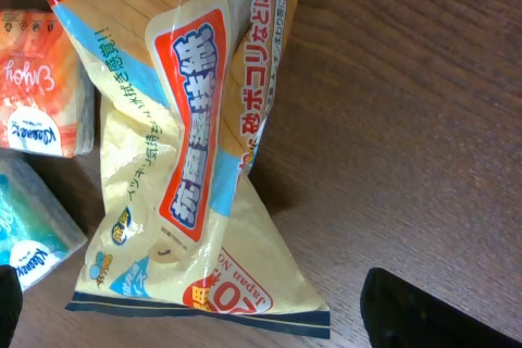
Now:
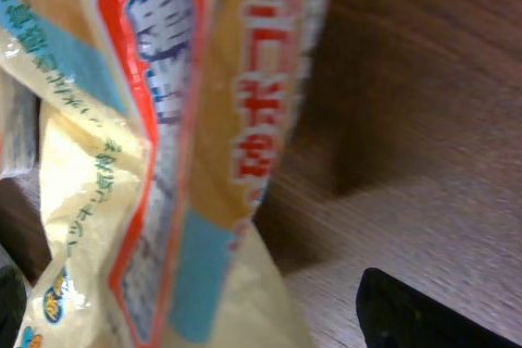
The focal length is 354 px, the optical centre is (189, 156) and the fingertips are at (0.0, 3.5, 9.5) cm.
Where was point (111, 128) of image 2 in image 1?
[157, 117]
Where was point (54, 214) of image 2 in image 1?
[113, 178]
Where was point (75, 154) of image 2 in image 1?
[129, 136]
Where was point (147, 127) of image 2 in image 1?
[183, 116]
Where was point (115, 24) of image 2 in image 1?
[166, 55]
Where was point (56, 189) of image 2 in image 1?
[113, 161]
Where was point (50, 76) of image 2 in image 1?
[123, 85]
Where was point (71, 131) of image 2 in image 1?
[126, 121]
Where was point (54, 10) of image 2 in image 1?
[129, 46]
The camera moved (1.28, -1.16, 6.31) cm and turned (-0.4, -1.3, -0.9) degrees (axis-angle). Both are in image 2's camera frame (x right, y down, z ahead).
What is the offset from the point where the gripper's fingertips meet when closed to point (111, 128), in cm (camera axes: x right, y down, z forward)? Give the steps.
Match in image 1: (157, 117)
Lens distortion: small
Corrected for the turn = (157, 117) rotated by (0.4, 1.3, 0.9) degrees = (166, 114)
Shift in x = 166 - 111 = 55 px
Pixels from centre = 166 - 189 = -23 px
Depth = (focal length * move right - pixels from centre * move ahead) / shift = (354 * 1.28 - (-23) * 6.31) / 55 = (453.12 - (-145.13)) / 55 = 598.25 / 55 = 10.9 cm
Right of the camera = (x - centre x) * depth / focal length = (111 - 189) * 10.9 / 354 = -2.4 cm
Down from the camera = (y - centre y) * depth / focal length = (128 - 156) * 10.9 / 354 = -0.9 cm
From the fingertips = (right, down, depth) - fingertips = (-2.4, -0.9, 10.9) - (0.0, 3.5, 9.5) = (-2.4, -4.4, 1.4) cm
Between the fingers? no
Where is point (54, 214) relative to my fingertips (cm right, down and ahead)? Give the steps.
Match in image 1: (113, 178)
Lens distortion: small
Corrected for the turn = (113, 178) rotated by (0.4, 1.3, 0.9) degrees = (121, 174)
Shift in x = 121 - 54 = 67 px
Pixels from centre = 121 - 189 = -68 px
Depth = (focal length * move right - pixels from centre * move ahead) / shift = (354 * 1.28 - (-68) * 6.31) / 67 = (453.12 - (-429.08)) / 67 = 882.2 / 67 = 13.2 cm
Right of the camera = (x - centre x) * depth / focal length = (54 - 189) * 13.2 / 354 = -5.0 cm
Down from the camera = (y - centre y) * depth / focal length = (214 - 156) * 13.2 / 354 = 2.2 cm
From the fingertips = (right, down, depth) - fingertips = (-5.0, 2.2, 13.2) - (0.0, 3.5, 9.5) = (-5.0, -1.3, 3.7) cm
Between the fingers? no
